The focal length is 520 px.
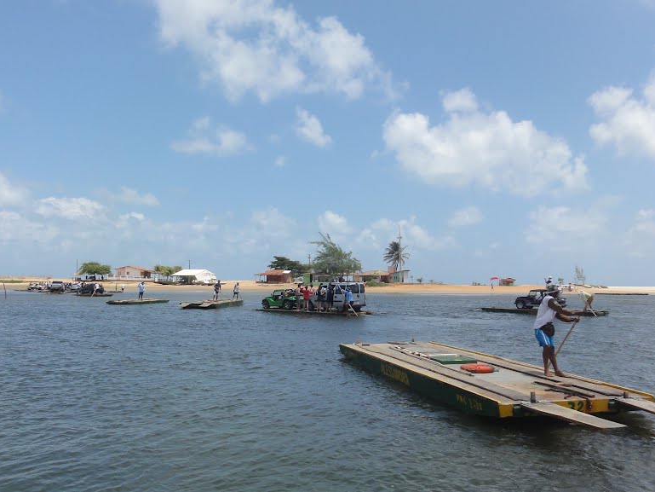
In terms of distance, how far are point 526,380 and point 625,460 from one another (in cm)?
333

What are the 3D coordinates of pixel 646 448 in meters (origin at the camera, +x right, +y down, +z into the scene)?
(5.89, 3.75, 9.07)

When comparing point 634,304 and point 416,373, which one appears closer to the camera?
point 416,373

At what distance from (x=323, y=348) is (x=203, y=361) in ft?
18.8

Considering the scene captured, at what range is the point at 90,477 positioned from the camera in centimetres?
862

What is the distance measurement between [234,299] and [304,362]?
118ft

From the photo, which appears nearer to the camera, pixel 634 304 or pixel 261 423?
pixel 261 423

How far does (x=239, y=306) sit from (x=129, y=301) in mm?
10770

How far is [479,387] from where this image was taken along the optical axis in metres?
11.1

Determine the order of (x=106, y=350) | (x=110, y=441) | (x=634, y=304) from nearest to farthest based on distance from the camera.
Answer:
(x=110, y=441)
(x=106, y=350)
(x=634, y=304)

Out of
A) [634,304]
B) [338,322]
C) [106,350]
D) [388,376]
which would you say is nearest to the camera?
[388,376]

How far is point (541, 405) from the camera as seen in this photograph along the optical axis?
932 cm

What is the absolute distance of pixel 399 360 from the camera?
15.4 meters

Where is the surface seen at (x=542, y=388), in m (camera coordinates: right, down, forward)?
(4.66, 3.10, 10.84)

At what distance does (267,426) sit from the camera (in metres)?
11.1

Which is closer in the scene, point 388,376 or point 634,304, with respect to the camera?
point 388,376

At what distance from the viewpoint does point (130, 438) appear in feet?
34.3

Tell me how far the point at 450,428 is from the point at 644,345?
18.8 m

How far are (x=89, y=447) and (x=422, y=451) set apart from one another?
6255mm

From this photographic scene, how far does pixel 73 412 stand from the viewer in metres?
12.5

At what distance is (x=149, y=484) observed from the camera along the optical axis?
8.23 metres

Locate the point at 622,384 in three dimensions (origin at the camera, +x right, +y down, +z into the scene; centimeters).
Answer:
(872, 412, 1462)

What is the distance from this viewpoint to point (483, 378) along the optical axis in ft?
40.1
